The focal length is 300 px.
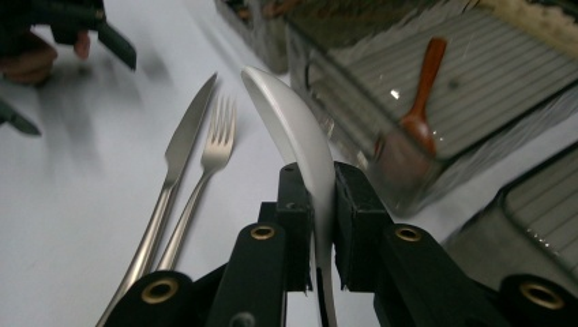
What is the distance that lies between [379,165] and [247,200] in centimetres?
9.6

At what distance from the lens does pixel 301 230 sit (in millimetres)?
74

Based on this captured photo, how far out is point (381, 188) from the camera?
0.198 metres

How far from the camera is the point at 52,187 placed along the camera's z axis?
23.6 centimetres

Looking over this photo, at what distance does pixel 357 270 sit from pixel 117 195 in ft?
0.698

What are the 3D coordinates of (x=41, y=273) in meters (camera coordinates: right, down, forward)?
(-0.167, 0.074, 0.199)

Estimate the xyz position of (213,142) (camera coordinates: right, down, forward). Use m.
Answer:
(-0.063, -0.018, 0.247)

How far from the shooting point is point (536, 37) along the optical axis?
0.954ft

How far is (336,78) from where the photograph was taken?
18.3cm

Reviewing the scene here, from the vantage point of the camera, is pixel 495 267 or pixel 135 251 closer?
pixel 495 267

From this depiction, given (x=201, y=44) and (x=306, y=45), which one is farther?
(x=201, y=44)

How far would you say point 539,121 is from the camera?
0.586 ft

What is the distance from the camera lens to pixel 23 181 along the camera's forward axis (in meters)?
0.242

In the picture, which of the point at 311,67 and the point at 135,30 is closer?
the point at 311,67

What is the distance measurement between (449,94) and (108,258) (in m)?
0.297

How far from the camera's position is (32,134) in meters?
0.212

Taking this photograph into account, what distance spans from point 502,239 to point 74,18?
33.4 centimetres
